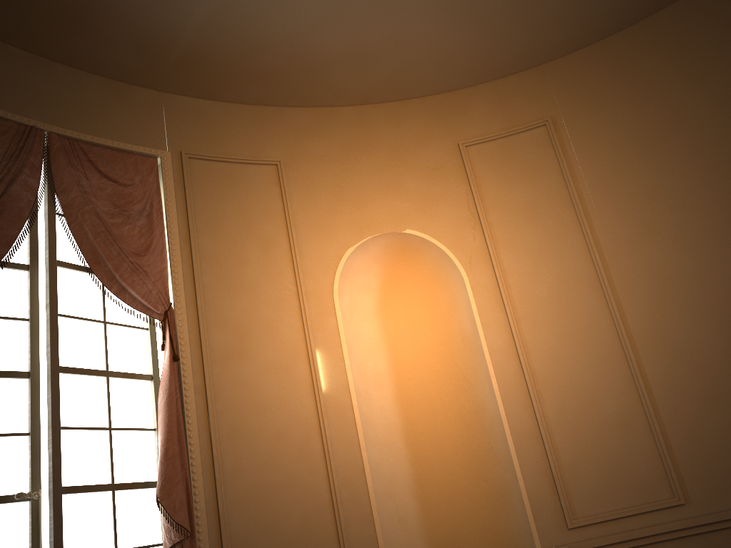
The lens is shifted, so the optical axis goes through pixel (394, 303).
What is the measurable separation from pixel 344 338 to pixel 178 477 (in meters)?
1.34

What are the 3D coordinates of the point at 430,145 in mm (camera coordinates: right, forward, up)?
(274, 4803, 1194)

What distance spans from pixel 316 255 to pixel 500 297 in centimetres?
129

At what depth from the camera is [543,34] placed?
15.0 feet

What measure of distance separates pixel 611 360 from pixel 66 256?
3375mm

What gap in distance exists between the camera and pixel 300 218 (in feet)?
14.4

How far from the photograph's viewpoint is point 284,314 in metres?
4.07

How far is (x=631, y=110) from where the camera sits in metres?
4.54

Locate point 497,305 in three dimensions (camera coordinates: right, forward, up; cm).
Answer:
(70, 435, -1)

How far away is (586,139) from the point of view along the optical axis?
15.1ft

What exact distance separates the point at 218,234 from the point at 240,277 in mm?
330

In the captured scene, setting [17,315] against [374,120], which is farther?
[374,120]

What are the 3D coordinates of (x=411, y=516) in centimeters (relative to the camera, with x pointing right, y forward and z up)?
(11, 421, -142)

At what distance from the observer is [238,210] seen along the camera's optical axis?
4.24 m

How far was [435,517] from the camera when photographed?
4.26 meters

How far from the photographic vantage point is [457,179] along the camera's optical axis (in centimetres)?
470

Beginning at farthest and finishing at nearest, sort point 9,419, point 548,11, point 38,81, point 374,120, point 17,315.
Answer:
point 374,120 → point 548,11 → point 38,81 → point 17,315 → point 9,419

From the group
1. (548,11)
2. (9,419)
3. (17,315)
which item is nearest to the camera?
(9,419)

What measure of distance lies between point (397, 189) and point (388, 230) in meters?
0.35

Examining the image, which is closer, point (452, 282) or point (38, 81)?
point (38, 81)

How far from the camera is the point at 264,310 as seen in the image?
403cm

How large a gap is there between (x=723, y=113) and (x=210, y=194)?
11.4 ft

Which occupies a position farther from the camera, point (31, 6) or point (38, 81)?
point (38, 81)
